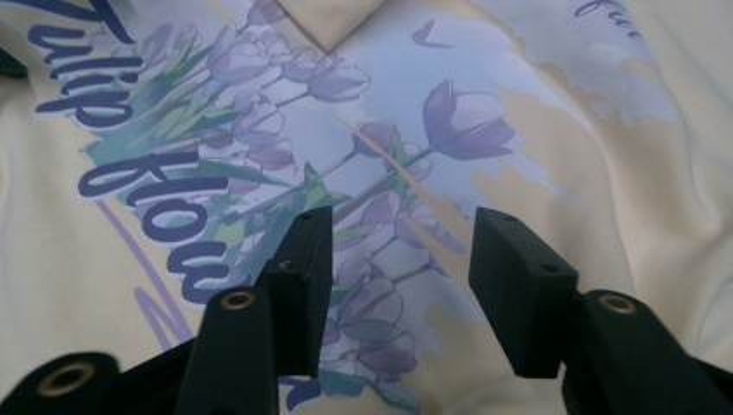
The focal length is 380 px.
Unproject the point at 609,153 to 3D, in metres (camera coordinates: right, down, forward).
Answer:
(0.089, -0.020, 0.136)

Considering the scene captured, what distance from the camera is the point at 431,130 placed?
140 mm

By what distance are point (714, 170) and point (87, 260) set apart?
21.7 centimetres

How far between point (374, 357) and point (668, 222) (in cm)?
10.8

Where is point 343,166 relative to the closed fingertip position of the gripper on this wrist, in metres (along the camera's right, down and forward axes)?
(-0.017, -0.021, 0.022)

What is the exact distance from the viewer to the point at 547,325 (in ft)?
0.225

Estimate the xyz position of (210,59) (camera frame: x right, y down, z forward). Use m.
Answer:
(-0.064, -0.060, 0.153)

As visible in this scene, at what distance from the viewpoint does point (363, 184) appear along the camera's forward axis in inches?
5.21

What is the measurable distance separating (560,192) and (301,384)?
10.6 cm

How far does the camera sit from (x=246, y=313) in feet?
0.205

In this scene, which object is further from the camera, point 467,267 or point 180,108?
point 180,108

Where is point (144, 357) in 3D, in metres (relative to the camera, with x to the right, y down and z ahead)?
(-0.067, 0.045, 0.113)

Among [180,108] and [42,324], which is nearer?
[42,324]

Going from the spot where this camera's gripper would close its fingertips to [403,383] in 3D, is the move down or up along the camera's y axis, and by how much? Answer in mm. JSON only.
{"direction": "down", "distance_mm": 45}

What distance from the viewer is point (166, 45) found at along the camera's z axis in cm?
15.7

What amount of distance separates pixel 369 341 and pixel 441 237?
4.1 centimetres

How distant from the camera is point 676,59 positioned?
0.505 feet

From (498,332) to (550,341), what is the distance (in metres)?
0.013

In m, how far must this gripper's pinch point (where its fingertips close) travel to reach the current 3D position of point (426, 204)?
0.022

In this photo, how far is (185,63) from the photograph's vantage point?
0.153 m

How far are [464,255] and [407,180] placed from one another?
1.26 inches

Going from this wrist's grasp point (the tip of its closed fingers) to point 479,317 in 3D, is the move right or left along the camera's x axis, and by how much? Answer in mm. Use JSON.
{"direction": "right", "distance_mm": 26}

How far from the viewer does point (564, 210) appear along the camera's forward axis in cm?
12.8

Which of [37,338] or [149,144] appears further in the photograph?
[149,144]

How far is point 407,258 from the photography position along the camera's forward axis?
0.403 feet
